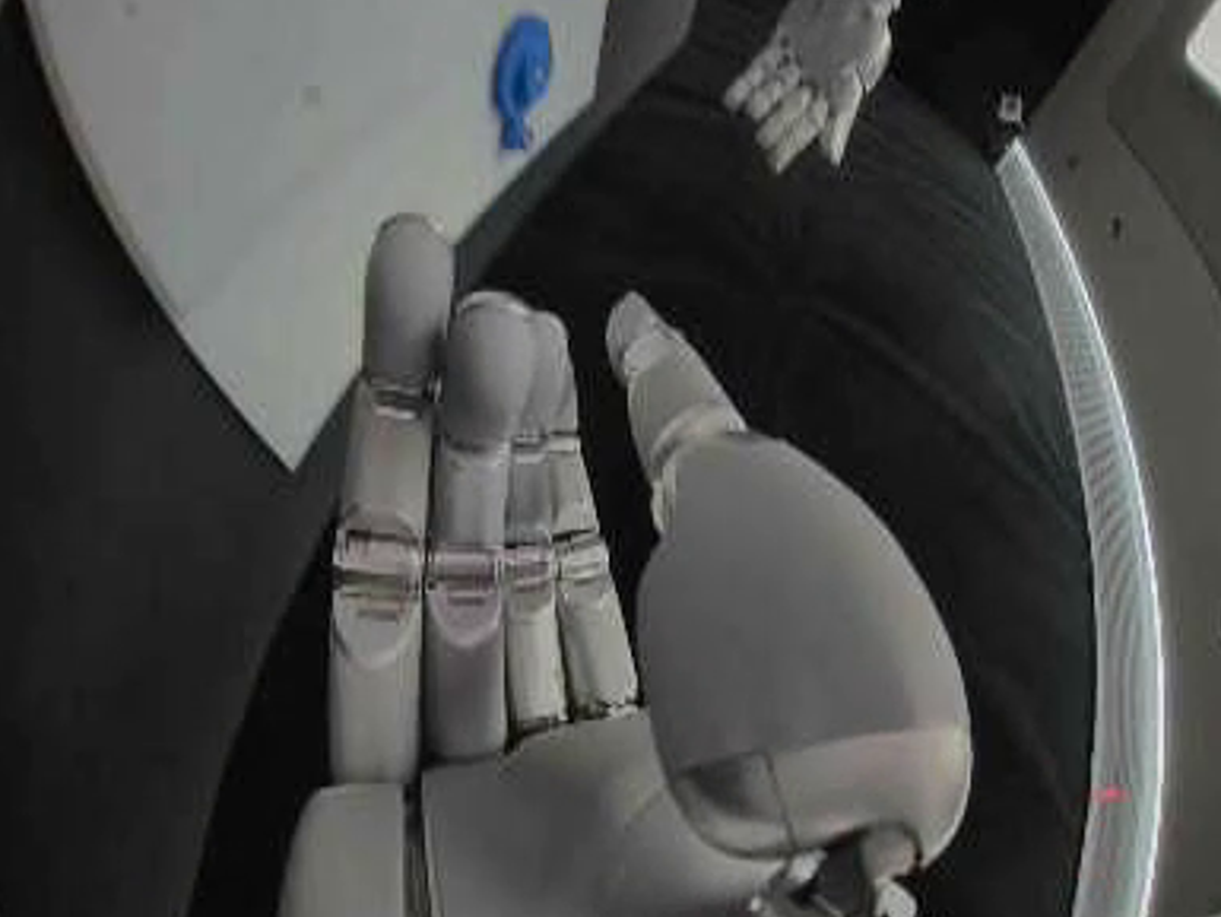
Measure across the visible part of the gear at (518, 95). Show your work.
True size ~ 8.2 cm
Endpoints: (511, 151), (529, 13)
Size in pixels = sqrt((529 - 511)**2 + (151 - 13)**2) = 139 px
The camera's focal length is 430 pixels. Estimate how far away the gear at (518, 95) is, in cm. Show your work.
Depth = focal length * true size / size in pixels = 430 * 8.2 / 139 = 25.4 cm
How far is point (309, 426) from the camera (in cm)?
20.4
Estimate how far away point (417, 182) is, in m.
0.211
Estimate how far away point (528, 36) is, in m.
0.217
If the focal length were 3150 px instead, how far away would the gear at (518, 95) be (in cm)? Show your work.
Depth = focal length * true size / size in pixels = 3150 * 8.2 / 139 = 185.8 cm
